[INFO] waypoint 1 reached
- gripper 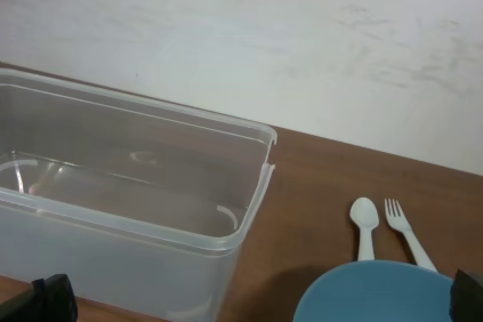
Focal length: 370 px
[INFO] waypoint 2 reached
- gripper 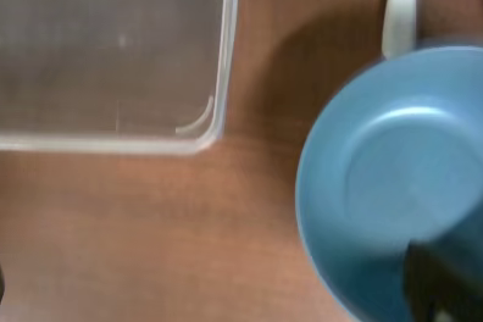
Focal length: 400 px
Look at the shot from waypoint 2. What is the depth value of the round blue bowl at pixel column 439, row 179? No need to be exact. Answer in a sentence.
It's 10 inches away.
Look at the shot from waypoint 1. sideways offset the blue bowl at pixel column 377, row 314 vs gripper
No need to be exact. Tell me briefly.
Best guess: 4 inches to the right.
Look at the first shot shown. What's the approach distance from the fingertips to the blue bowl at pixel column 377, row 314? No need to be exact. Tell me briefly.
Something like 5 inches.
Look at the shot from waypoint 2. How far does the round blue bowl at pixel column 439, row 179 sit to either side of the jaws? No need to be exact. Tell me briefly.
Probably 7 inches to the right.
